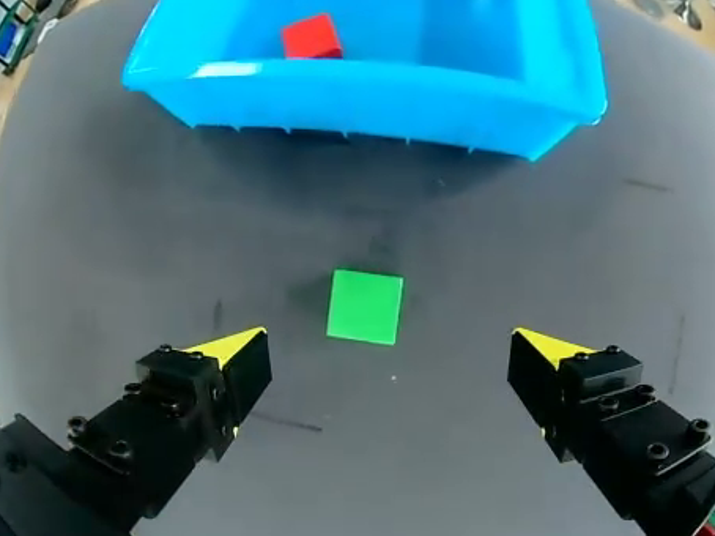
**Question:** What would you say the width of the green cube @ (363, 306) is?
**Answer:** 30 millimetres.

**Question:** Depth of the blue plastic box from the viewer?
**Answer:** 140 millimetres.

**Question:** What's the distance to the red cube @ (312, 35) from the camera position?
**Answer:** 158 millimetres.

